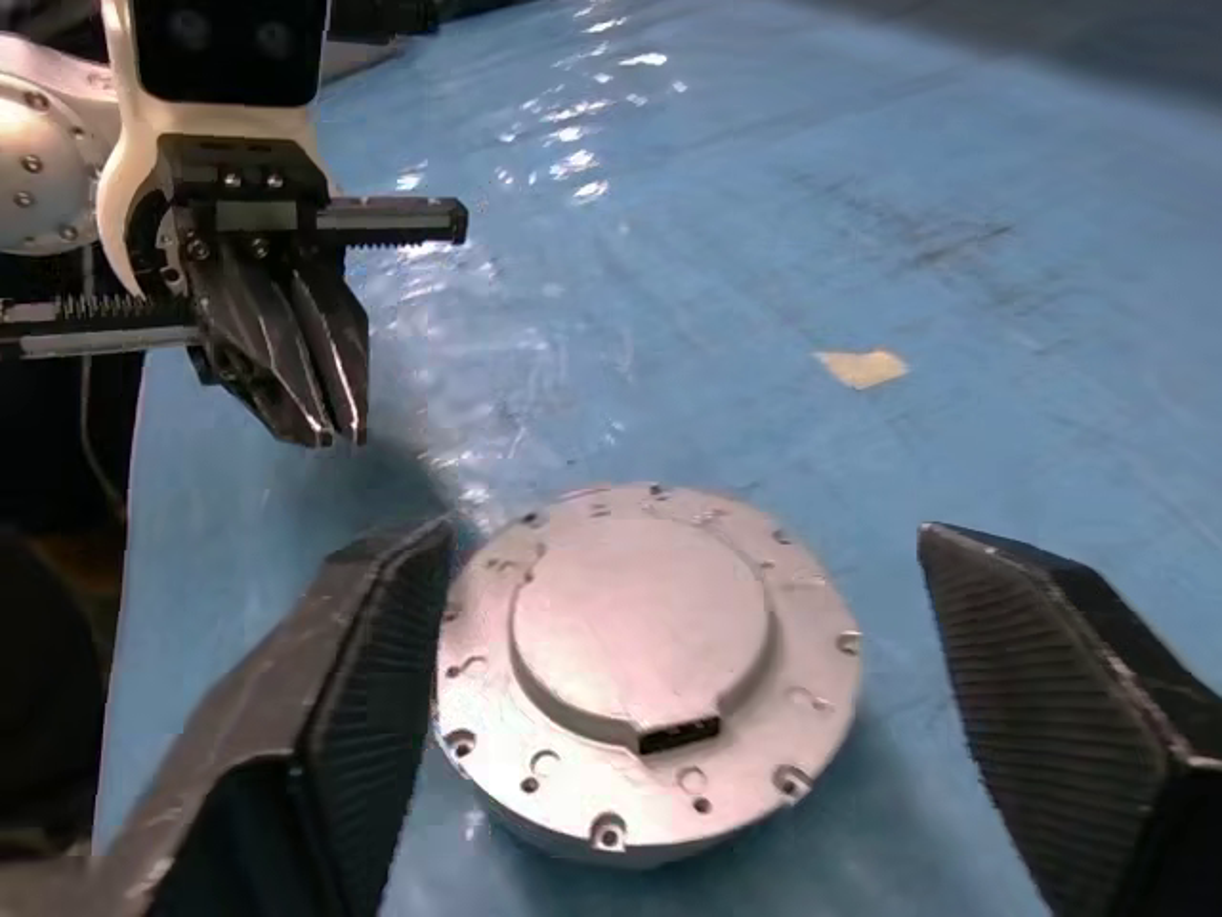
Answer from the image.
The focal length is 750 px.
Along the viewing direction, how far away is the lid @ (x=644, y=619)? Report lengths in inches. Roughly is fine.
6 in
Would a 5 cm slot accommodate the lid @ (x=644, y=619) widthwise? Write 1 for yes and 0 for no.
0
